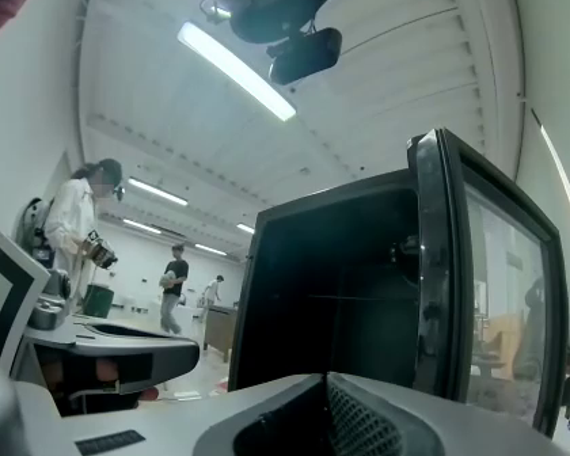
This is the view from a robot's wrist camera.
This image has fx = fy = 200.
Relative to the camera, point (x=274, y=174) sits at a depth of 3.6 m.
Between point (x=196, y=155) and point (x=274, y=174), the distance is 1.4 m.
The image puts point (x=299, y=160) at a depth of 3.1 m.
Out of point (x=189, y=110) and point (x=422, y=130), closest to the camera is point (x=422, y=130).
The actual distance between point (x=448, y=386) and point (x=194, y=272) is close to 6.2 m.
